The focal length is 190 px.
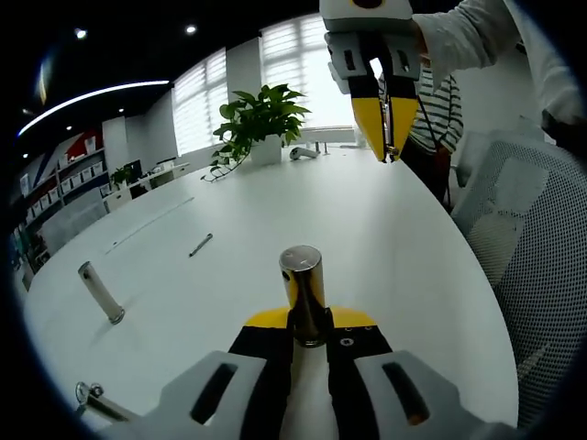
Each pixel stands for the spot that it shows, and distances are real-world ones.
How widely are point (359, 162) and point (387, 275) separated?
0.60 metres

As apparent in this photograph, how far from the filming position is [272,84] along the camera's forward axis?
2112mm

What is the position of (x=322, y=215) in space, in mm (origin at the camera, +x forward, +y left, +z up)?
(276, -22, 12)

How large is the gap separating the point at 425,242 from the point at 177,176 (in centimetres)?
335.6

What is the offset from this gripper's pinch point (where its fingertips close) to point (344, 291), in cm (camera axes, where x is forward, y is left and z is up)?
(3.0, -2.6, 0.5)

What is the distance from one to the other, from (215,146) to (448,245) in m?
3.48

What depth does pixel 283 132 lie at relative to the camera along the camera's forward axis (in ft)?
2.56

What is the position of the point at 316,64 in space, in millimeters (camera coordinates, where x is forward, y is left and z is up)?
(1820, -126, 1999)

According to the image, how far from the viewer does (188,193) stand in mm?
518

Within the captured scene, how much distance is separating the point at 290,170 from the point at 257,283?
1.658ft

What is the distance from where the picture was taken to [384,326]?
4.33 inches

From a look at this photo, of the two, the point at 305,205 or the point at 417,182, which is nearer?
the point at 305,205

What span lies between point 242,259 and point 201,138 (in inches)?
145.58

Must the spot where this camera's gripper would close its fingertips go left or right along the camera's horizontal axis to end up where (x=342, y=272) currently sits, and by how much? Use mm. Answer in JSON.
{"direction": "right", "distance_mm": 28}

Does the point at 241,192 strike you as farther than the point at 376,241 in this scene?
Yes

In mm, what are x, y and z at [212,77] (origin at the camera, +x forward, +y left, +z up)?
(2328, 1630, 2530)

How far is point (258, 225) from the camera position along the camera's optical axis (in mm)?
269

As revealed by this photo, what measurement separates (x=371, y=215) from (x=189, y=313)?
0.25m

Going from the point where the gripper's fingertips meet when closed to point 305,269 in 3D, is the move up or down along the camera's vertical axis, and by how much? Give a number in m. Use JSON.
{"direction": "up", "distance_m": 0.039}

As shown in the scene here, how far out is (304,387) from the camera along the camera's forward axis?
0.08m

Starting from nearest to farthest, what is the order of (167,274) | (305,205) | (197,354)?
(197,354), (167,274), (305,205)

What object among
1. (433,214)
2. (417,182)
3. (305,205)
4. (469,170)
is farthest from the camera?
(469,170)

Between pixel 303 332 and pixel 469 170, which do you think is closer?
pixel 303 332

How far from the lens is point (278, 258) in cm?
19.3

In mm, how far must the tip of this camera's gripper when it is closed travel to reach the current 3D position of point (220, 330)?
70

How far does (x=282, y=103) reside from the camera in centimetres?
66.5

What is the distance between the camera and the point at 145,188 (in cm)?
262.8
